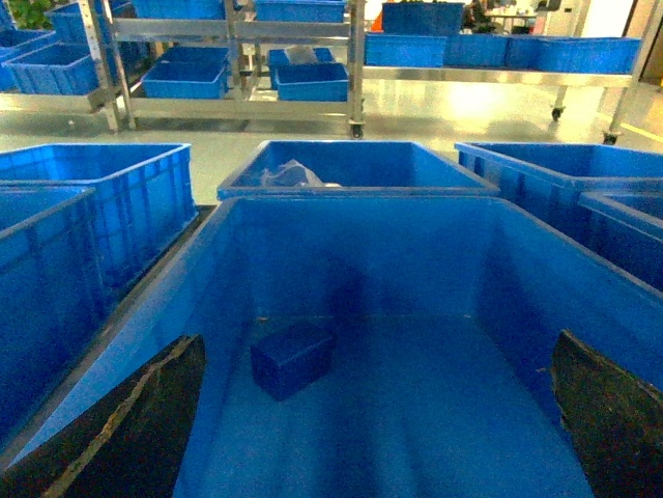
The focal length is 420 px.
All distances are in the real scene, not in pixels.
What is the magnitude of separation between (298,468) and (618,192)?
1.573ft

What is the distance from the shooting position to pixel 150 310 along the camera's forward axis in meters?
0.236

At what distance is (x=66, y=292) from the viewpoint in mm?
446

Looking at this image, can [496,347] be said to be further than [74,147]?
No

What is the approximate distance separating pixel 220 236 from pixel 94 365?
0.207m

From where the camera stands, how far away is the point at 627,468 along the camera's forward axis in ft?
0.255

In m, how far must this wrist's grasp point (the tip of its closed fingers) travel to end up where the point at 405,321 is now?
0.426

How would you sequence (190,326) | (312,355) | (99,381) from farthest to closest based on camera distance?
(312,355)
(190,326)
(99,381)

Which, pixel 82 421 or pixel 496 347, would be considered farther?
pixel 496 347

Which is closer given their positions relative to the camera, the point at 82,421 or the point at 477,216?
the point at 82,421

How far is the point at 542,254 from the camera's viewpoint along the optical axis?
37.6 centimetres

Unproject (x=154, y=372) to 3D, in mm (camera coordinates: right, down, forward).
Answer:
(-36, 22, 80)

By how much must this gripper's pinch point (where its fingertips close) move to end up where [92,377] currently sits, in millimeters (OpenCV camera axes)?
(-115, 28, 78)

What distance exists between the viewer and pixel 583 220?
0.501 m

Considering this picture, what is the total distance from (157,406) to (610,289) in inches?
12.11

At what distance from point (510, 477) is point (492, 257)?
0.757 feet

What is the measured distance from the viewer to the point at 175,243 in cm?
78.5

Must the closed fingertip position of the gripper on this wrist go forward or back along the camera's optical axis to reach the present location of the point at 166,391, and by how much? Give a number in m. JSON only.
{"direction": "back", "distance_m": 0.020}

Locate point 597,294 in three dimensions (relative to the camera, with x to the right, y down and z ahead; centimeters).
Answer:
(18.7, 2.5, 30.4)

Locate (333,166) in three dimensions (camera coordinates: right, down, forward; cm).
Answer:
(-1.7, -20.9, 93.7)

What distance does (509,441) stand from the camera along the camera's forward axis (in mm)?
355

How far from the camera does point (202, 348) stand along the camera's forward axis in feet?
0.336

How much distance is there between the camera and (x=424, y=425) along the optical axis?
1.224 feet

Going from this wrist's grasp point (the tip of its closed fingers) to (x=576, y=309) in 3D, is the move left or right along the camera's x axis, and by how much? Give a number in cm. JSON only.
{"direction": "right", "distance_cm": 17.6}

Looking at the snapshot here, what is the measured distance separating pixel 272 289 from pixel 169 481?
16.79 inches

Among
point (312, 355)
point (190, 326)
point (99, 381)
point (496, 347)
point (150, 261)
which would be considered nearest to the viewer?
point (99, 381)

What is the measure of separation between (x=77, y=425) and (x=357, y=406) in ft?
1.142
